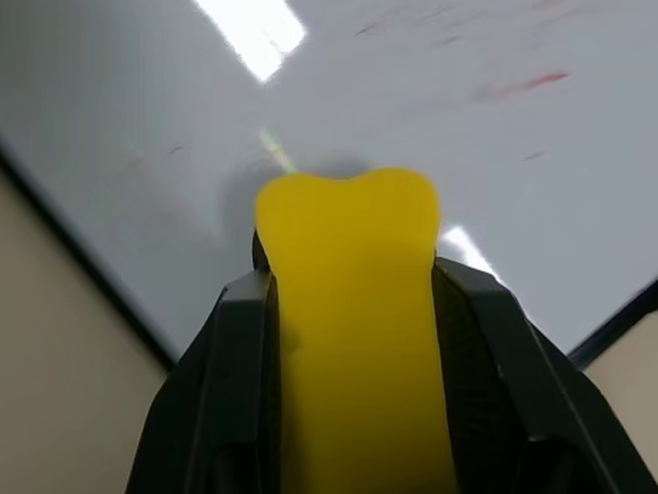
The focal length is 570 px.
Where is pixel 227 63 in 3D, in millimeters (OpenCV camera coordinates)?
(-21, -38, 115)

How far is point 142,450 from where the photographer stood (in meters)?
0.062

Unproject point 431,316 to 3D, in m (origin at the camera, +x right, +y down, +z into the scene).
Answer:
(0.016, 0.011, 0.089)

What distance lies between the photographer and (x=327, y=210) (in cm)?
9.4

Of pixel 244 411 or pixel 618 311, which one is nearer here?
pixel 244 411

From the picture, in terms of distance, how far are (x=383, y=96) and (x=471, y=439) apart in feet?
0.244

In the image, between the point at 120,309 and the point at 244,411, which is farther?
the point at 120,309

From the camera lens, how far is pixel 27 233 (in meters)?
0.106

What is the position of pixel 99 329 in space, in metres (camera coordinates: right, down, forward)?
(-0.045, 0.016, 0.107)

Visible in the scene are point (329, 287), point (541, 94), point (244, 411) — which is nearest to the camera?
point (244, 411)

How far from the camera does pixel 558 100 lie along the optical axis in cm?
12.7

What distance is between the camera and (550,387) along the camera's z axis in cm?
6.7

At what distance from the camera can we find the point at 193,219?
0.377 ft

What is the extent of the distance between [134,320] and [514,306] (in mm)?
73

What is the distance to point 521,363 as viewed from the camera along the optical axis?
0.069m

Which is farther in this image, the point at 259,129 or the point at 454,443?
the point at 259,129

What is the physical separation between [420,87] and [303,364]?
0.068m

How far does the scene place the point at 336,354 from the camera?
86 millimetres

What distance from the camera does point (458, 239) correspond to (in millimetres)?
123

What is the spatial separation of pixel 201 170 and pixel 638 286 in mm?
98

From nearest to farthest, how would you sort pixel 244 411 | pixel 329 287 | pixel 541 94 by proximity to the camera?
pixel 244 411 → pixel 329 287 → pixel 541 94

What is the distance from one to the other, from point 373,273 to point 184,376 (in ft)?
0.116

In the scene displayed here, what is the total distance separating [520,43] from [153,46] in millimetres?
79
